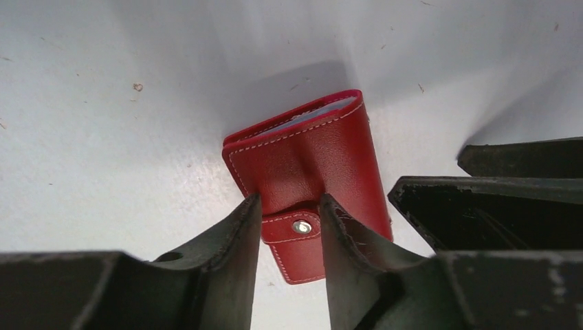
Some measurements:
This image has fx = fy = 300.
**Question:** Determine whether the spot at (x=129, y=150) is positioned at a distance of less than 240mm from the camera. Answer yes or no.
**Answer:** Yes

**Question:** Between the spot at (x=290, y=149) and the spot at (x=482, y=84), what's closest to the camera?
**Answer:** Looks like the spot at (x=290, y=149).

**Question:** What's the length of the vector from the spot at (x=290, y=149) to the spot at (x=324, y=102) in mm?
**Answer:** roughly 32mm

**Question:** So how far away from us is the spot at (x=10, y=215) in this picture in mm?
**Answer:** Approximately 161mm.

